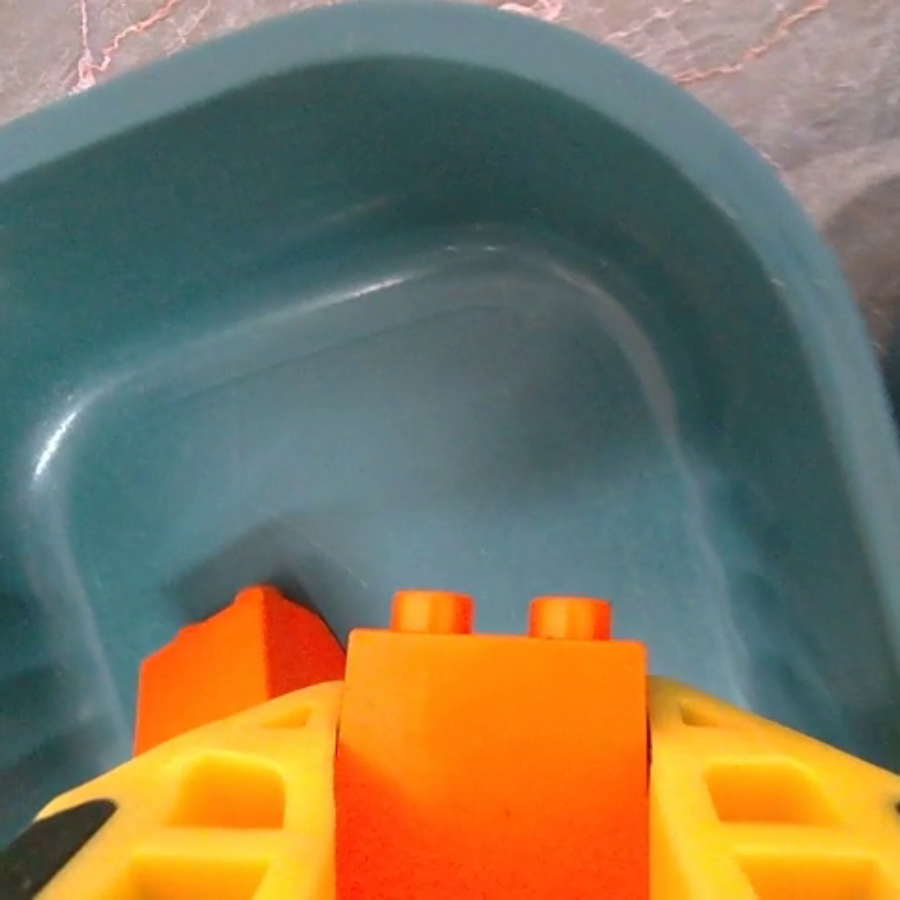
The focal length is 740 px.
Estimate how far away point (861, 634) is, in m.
0.081
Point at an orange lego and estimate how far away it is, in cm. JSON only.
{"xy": [490, 764], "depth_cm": 6.9}
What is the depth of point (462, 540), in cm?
14.1
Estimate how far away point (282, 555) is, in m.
0.149
